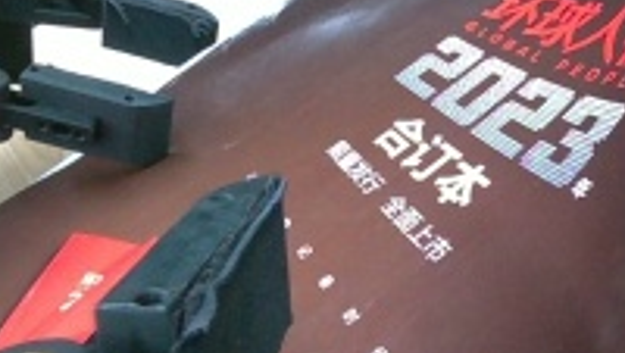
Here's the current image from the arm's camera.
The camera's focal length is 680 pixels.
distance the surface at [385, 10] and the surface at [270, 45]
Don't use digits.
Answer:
Four centimetres
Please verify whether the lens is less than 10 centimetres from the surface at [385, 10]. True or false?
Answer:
False
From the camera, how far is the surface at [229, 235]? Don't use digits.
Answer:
Eight centimetres
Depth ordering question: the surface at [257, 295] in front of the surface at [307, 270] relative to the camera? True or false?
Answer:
True
